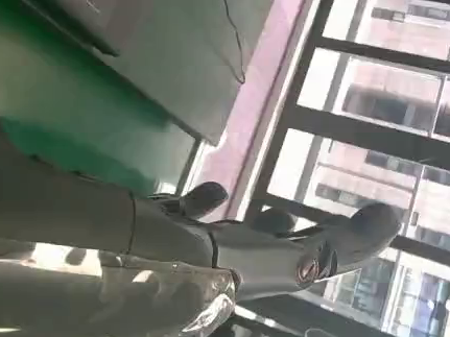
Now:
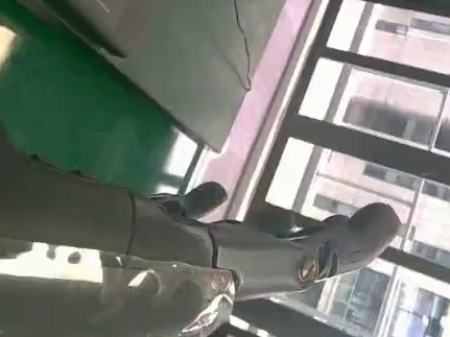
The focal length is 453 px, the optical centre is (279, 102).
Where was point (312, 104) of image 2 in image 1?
[310, 94]
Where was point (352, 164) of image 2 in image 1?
[353, 153]
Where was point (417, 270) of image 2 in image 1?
[421, 255]
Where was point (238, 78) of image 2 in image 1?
[232, 72]
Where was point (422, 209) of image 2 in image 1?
[424, 194]
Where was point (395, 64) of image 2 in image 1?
[392, 51]
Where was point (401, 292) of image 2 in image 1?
[406, 278]
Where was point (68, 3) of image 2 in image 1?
[58, 5]
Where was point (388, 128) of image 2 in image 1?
[388, 116]
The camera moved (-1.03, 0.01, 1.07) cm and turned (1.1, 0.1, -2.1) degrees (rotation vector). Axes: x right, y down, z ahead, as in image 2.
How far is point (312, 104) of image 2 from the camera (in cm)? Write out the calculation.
In image 1: (310, 94)
Lens distortion: small
Without the rotation = (310, 94) rotated by (-1.1, -0.1, 2.1) degrees = (309, 104)
Shift in x = 309 - 312 = -3 px, too small to triangulate
Depth by eye ~ 343.8 cm
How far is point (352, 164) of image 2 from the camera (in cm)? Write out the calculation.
In image 1: (353, 153)
Lens distortion: small
Without the rotation = (353, 153) rotated by (-1.1, -0.1, 2.1) degrees = (350, 164)
Shift in x = 350 - 352 = -2 px, too small to triangulate
Depth by eye ~ 321.9 cm
